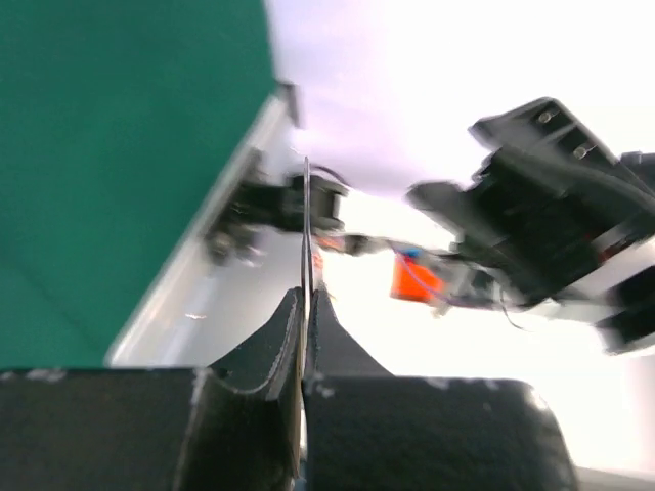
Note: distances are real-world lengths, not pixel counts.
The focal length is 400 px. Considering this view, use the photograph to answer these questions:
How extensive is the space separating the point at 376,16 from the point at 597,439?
7.306 feet

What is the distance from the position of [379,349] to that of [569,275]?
224.1 centimetres

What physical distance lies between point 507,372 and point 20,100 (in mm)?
2402

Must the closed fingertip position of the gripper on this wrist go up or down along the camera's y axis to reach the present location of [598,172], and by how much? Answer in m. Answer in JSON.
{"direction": "up", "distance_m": 0.061}

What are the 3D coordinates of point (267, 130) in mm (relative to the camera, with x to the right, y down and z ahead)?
(-96, -198, 667)

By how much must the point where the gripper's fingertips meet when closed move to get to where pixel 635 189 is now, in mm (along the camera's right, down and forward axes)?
(176, -51, 71)

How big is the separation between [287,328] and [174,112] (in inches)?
14.94

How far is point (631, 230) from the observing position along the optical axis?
8.91 inches

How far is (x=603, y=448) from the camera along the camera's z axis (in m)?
1.931

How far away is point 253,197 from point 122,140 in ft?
0.757

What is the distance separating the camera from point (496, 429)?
0.030 meters

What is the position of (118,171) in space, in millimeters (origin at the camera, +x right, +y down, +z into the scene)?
(-177, -67, 342)

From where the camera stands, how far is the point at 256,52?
591 millimetres

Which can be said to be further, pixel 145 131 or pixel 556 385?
pixel 556 385

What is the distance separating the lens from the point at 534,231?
26.7 centimetres

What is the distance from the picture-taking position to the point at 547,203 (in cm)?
25.9

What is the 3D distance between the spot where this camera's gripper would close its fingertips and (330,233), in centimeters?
40.4

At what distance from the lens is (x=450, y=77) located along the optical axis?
692 mm

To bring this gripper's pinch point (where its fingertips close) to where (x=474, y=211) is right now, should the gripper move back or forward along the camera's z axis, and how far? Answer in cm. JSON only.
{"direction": "forward", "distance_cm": 11.7}

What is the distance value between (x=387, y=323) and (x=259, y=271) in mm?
1904

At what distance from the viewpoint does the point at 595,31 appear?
596 mm

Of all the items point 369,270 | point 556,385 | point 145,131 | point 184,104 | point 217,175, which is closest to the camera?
point 145,131

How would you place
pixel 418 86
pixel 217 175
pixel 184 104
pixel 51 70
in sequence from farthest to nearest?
pixel 418 86 → pixel 217 175 → pixel 184 104 → pixel 51 70

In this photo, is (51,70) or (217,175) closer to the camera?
(51,70)

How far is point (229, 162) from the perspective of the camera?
0.544 m

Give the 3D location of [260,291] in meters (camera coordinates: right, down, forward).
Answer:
(-0.115, 0.072, 0.714)

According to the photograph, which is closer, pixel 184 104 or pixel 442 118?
pixel 184 104
